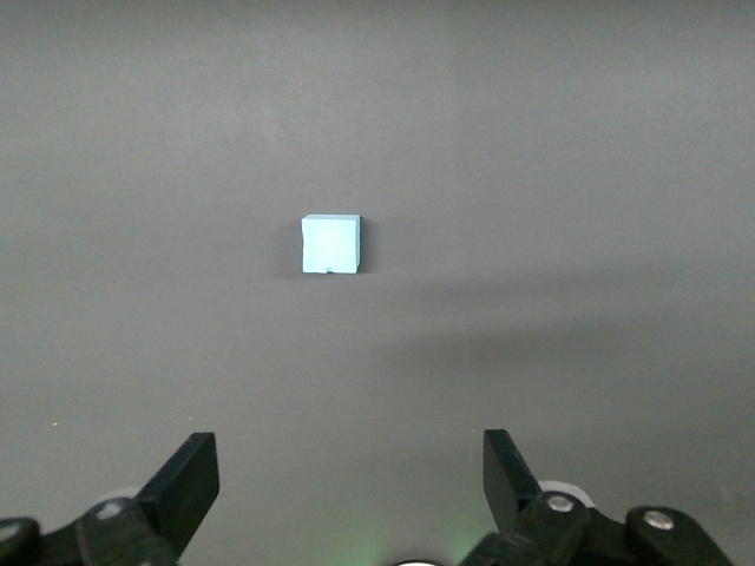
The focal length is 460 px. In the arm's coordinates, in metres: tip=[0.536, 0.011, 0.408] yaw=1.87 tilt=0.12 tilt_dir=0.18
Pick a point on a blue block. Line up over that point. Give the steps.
Blue block: pixel (332, 235)
Where the gripper would land: (377, 267)
Gap right in the picture ~ -0.047 m
Gap up in the picture ~ 0.047 m
Picture right, in the arm's axes = (cos(yaw), sin(yaw)) = (cos(1.87), sin(1.87)) = (-0.295, 0.956)
Picture up, in the arm's axes = (-sin(yaw), cos(yaw)) = (-0.956, -0.295)
Move = gap right * picture right + gap up * picture up = -0.047 * (-0.295, 0.956) + 0.047 * (-0.956, -0.295) = (-0.031, -0.059) m
Goal = tip + move = (0.536, 0.011) + (-0.031, -0.059) = (0.505, -0.048) m
Distance to move = sqrt((-0.031)**2 + (-0.059)**2) = 0.067 m
Lined up to begin with (within 0.02 m)? 0.067 >= 0.02, so no
